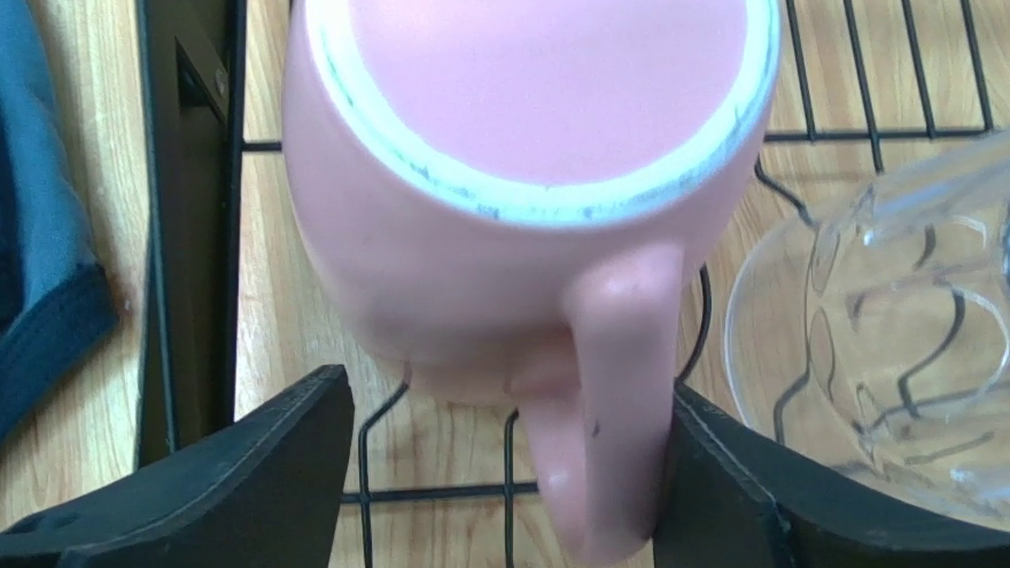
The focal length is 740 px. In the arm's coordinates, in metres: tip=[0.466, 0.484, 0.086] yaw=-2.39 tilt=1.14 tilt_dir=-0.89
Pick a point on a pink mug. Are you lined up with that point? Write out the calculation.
Pink mug: pixel (530, 116)
Going straight down, the gripper lands at: (492, 387)
Gap right in the picture ≈ -0.004 m
Gap up in the picture ≈ 0.020 m
Picture right, in the arm's axes = (cos(yaw), sin(yaw)) = (cos(-2.39), sin(-2.39)) = (-0.731, -0.683)
Picture up, in the arm's axes = (-sin(yaw), cos(yaw)) = (0.683, -0.731)
Move = gap right × picture right + gap up × picture up = -0.004 × (-0.731, -0.683) + 0.020 × (0.683, -0.731) = (0.017, -0.012) m
Target = tip + move = (0.466, 0.484) + (0.017, -0.012) = (0.483, 0.472) m
Length of the move = √(0.017² + (-0.012)²) = 0.021 m
Lined up (within 0.02 m)? 0.021 ≥ 0.02, so no
